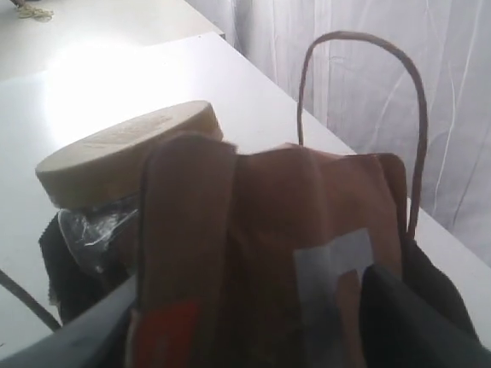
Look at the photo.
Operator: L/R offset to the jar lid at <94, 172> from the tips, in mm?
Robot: Probably 74 millimetres left.
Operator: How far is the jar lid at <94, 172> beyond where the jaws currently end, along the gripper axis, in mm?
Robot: 71 millimetres ahead.
